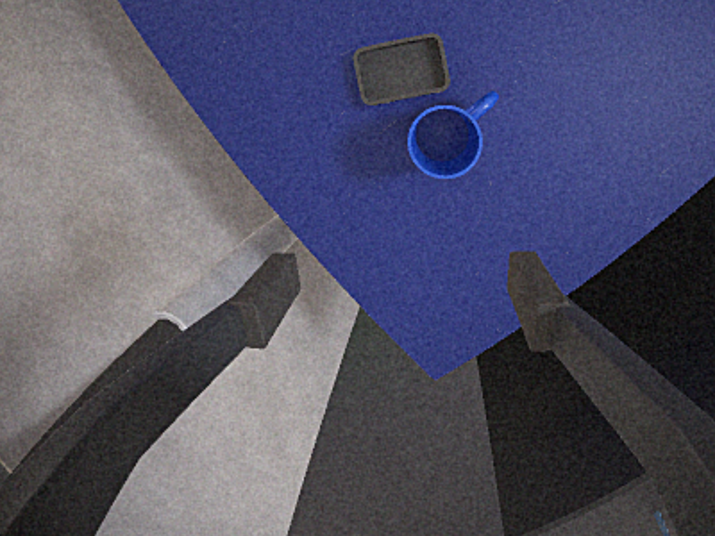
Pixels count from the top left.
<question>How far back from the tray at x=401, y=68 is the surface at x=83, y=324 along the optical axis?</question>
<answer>7.0 cm</answer>
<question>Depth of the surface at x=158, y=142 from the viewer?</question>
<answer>80.3 cm</answer>
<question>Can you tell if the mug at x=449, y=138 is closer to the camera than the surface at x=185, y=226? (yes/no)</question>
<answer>yes</answer>
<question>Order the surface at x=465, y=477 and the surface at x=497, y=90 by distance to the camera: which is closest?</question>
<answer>the surface at x=497, y=90</answer>
